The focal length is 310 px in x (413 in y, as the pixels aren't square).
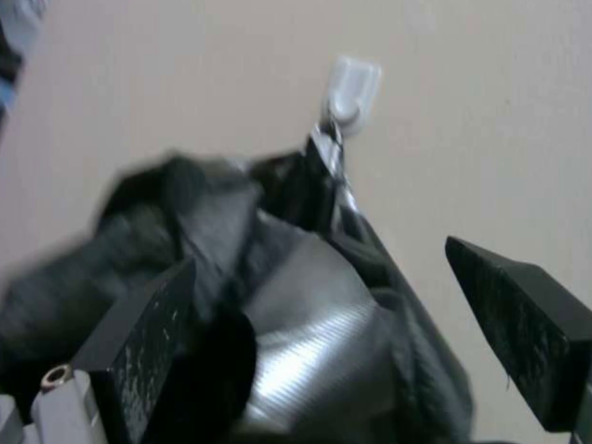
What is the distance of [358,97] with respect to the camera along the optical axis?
10.45 inches

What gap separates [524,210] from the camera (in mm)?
209

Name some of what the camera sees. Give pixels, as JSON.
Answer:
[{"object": "trash bag", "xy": [309, 351]}]

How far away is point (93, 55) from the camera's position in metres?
0.426

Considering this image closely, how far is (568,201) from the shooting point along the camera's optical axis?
0.655 ft

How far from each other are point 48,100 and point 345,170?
0.468 metres

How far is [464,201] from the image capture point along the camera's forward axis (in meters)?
0.224

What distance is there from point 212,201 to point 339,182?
0.108m

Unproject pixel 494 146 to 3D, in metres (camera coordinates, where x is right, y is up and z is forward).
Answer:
(0.143, 0.041, 0.221)

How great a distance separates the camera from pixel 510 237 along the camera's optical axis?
0.210 metres

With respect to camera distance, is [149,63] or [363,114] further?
[149,63]

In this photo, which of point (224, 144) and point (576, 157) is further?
point (224, 144)

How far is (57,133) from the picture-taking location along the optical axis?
0.440 metres

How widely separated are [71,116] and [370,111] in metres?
0.415

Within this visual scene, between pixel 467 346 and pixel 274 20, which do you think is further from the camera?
pixel 274 20

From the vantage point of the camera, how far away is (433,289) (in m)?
0.226

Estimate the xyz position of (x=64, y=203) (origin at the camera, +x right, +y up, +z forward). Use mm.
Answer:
(-311, 19, 412)

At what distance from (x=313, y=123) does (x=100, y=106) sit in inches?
12.06
